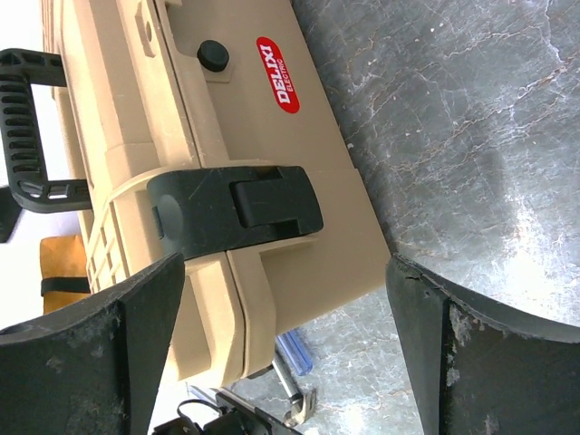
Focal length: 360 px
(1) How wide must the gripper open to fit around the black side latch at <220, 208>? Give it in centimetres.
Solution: 4.9
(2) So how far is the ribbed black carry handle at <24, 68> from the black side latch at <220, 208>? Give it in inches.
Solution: 9.0
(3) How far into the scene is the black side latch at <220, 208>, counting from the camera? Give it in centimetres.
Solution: 20.1
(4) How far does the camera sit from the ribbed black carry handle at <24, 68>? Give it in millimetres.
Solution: 287
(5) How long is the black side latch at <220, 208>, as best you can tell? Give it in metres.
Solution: 0.103
